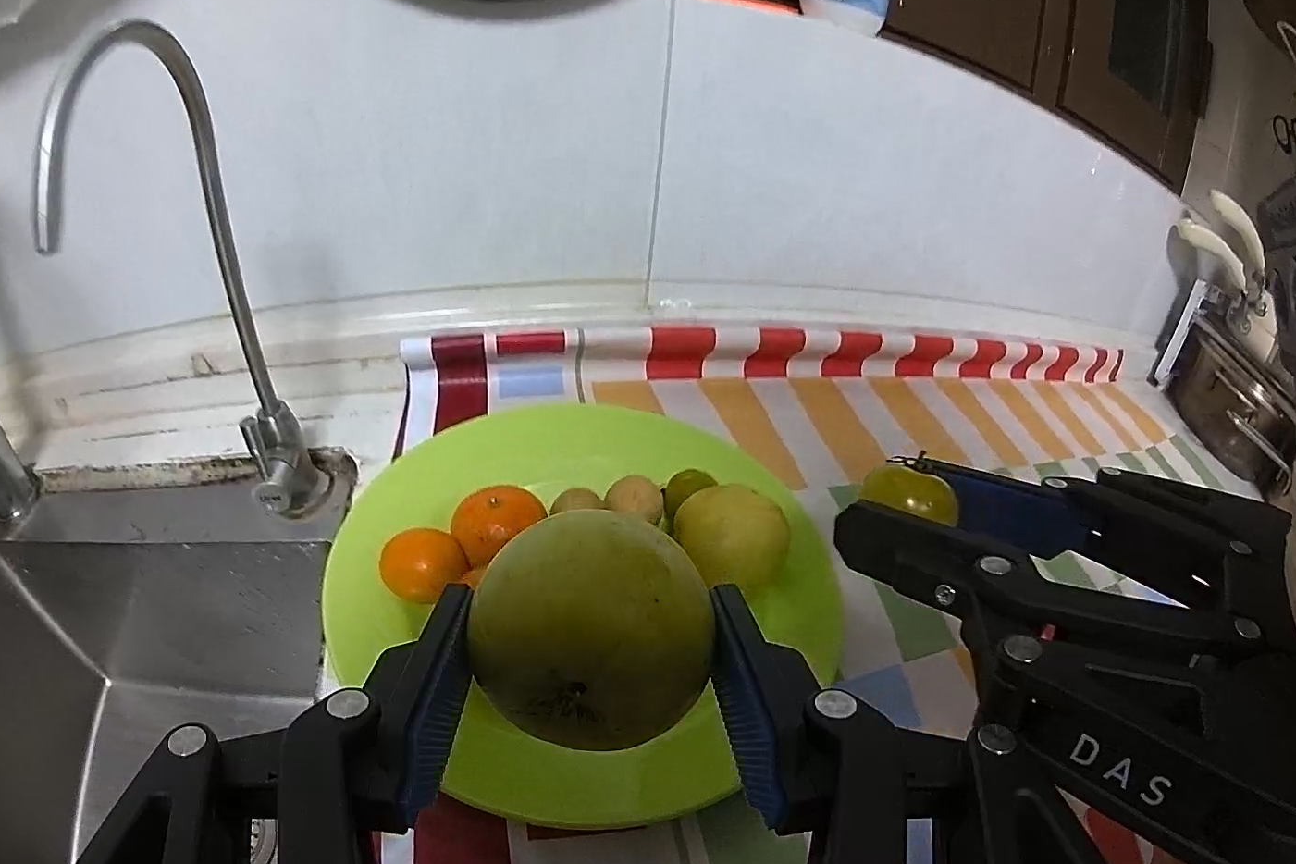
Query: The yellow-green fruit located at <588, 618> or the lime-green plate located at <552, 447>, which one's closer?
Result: The yellow-green fruit is closer.
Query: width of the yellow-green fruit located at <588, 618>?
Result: About 4.5 centimetres.
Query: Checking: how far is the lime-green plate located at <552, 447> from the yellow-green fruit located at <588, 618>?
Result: I get 20.9 centimetres.
